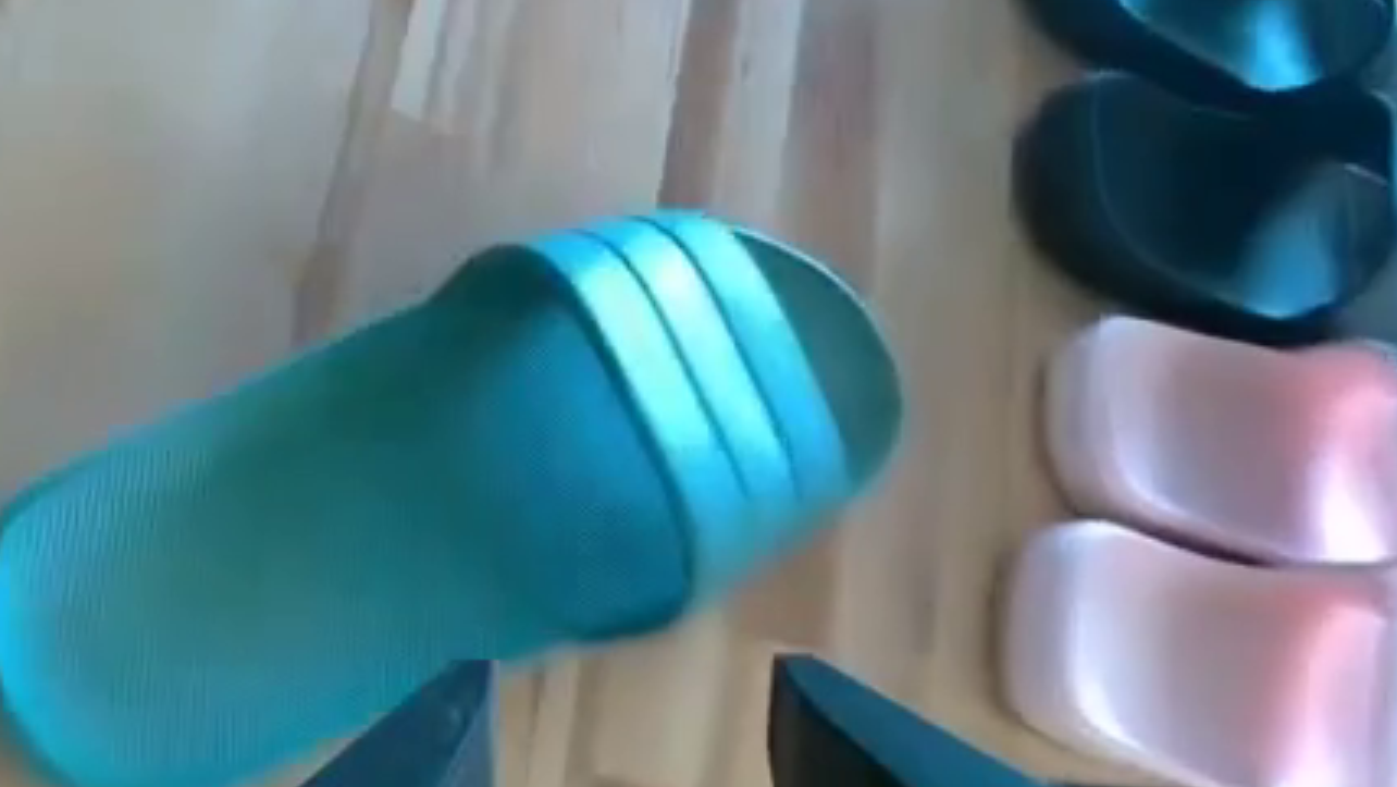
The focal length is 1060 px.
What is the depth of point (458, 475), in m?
0.26
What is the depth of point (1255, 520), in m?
0.42
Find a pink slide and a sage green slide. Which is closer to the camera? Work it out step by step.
Pink slide: at (1284, 455), depth ≈ 43.5 cm
Sage green slide: at (520, 468), depth ≈ 25.3 cm
Compare the depths: 25.3 < 43.5
Closer to the camera: sage green slide
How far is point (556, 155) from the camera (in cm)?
31.7
